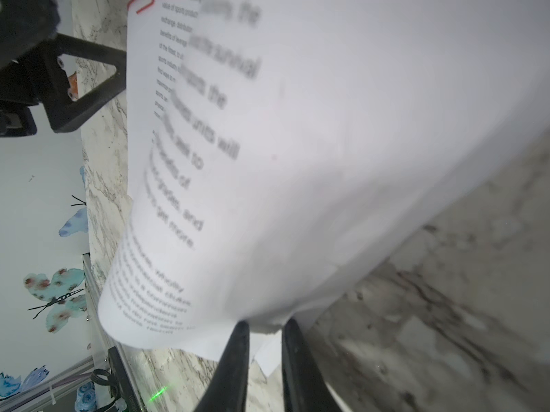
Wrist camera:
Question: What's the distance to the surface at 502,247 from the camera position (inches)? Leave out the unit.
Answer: 2.2

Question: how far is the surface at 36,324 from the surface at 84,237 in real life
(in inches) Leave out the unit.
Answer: 7.6

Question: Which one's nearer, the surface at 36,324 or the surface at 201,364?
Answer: surface at 201,364

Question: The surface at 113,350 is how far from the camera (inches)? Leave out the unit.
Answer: 13.3

